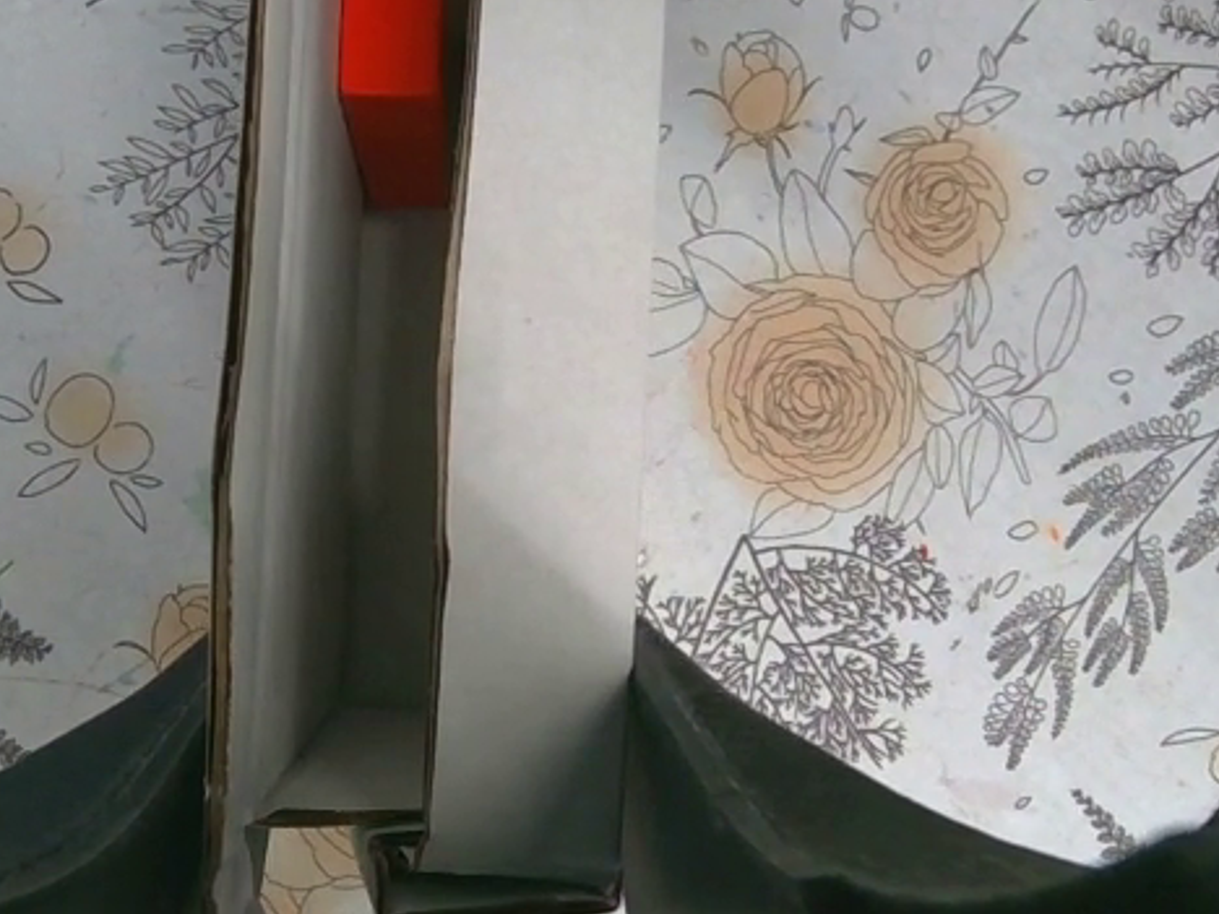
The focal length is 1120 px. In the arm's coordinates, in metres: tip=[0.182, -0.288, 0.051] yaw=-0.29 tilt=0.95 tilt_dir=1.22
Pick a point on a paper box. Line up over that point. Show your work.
Paper box: pixel (371, 660)
Going straight down, the gripper lands at: (447, 628)
Gap right in the image ≈ -0.010 m
Gap up in the image ≈ -0.006 m
Image right, in the arm's axes = (cos(yaw), sin(yaw)) = (cos(-0.29), sin(-0.29)) = (0.958, -0.286)
Image up, in the arm's axes = (-sin(yaw), cos(yaw)) = (0.286, 0.958)
Move = gap right × image right + gap up × image up = -0.010 × (0.958, -0.286) + (-0.006) × (0.286, 0.958) = (-0.011, -0.003) m
New position = tip + move = (0.182, -0.288) + (-0.011, -0.003) = (0.171, -0.291) m
Distance to move = √((-0.011)² + (-0.003)²) = 0.011 m
Lined up already (within 0.02 m)? 0.011 < 0.02, so yes
